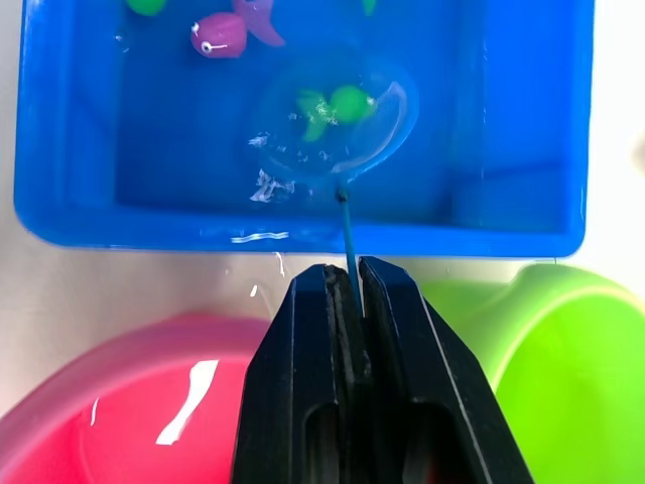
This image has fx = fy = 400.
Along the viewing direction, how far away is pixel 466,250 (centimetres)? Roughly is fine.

15 cm

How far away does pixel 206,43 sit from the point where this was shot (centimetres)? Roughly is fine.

16 cm

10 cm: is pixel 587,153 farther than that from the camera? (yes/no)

Yes

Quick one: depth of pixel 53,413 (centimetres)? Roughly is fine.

9 cm

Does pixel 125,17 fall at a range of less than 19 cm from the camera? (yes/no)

Yes

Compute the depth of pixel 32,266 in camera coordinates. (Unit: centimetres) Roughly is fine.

16 cm

